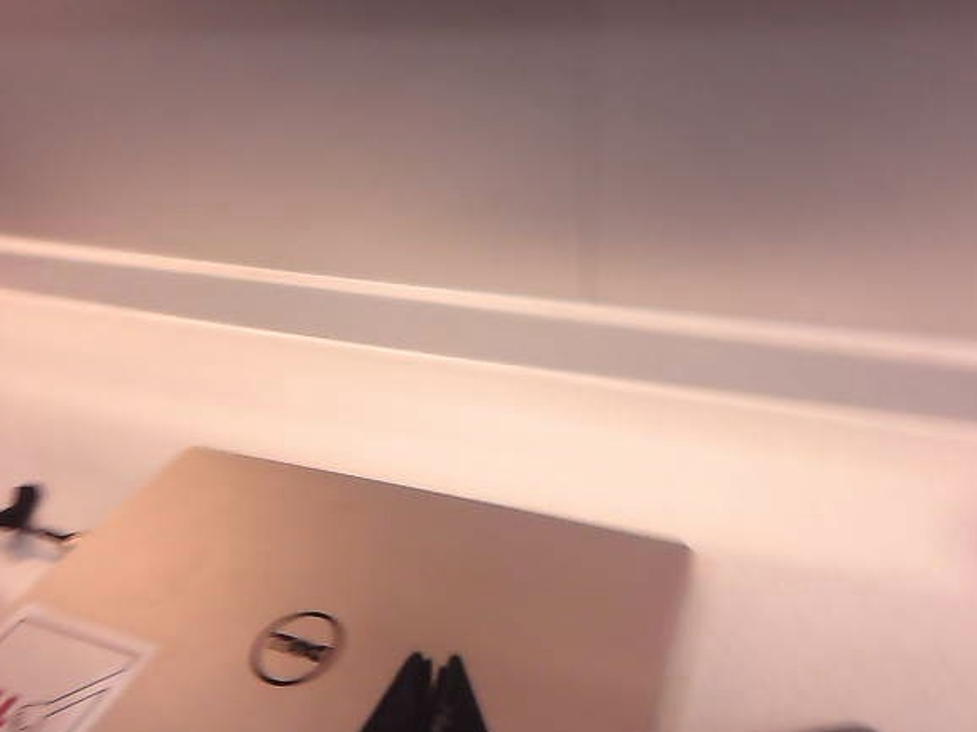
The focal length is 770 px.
To center the gripper on the red-white sticker seen at column 27, row 695, go left or right? Tell me briefly.
I'd say left.
Ignoring left-right and up-down, how far ahead of the fingers along the gripper's axis is the red-white sticker seen at column 27, row 695 (millimetres)? A rough figure will do. Tell me briefly.
About 157 millimetres, forward only.
